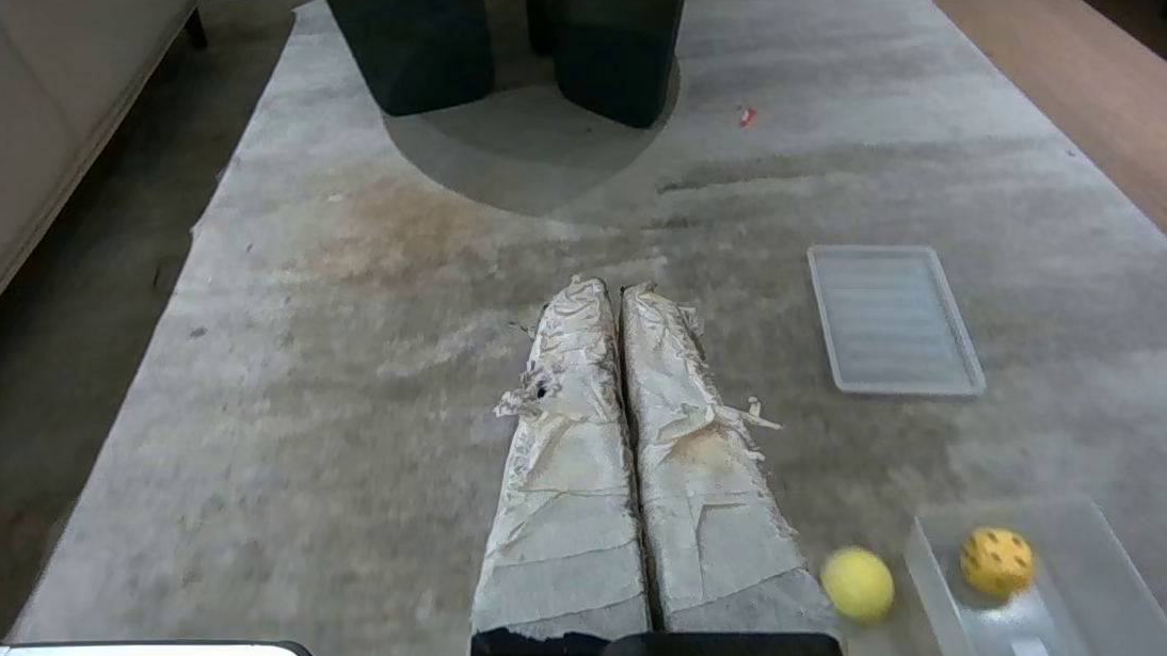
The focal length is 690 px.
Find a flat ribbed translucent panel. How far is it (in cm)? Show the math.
Location: (893, 318)
Edges: (820, 320), (962, 320)
Apparent size = 962 − 820 = 142 px
Physical size ≈ 18.7 cm
Depth = focal length × physical size ÷ apparent size = 690 × 18.7 ÷ 142 = 90.9 cm
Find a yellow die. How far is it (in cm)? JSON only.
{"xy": [995, 560], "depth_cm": 66.6}
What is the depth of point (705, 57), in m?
1.45
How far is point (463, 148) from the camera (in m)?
1.30
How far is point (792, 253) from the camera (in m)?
1.04
